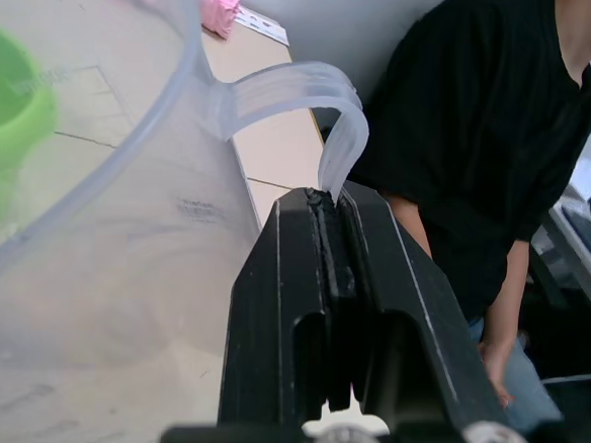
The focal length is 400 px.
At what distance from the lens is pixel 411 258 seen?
0.211 feet

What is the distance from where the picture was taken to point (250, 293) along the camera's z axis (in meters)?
0.060

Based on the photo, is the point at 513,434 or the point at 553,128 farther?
the point at 553,128

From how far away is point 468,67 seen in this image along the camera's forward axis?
652 millimetres

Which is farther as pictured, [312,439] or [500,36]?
[500,36]

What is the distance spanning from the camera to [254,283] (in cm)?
6.1

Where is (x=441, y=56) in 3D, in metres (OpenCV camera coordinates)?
(0.247, -0.280, 0.662)

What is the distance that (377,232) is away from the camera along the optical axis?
0.067 metres

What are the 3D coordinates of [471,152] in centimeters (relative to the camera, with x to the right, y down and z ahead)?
(32.0, -12.7, 72.0)

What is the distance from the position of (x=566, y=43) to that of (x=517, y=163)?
210mm

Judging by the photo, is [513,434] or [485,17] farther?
[485,17]

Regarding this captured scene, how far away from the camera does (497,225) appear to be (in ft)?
2.631

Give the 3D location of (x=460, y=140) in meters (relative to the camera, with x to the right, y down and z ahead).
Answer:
(0.297, -0.147, 0.710)

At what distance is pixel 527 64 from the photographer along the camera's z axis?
25.71 inches

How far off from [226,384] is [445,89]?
71.7cm

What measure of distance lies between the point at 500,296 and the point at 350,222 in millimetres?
952

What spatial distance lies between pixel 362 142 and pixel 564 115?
804mm

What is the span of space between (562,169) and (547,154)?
0.196 feet

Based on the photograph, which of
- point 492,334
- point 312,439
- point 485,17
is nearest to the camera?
point 312,439

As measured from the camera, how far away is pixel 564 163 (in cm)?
76.5

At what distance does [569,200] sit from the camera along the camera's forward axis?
1.063 m

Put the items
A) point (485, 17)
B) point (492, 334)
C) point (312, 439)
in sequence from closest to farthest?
point (312, 439) → point (485, 17) → point (492, 334)

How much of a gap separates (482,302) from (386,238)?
0.905 metres
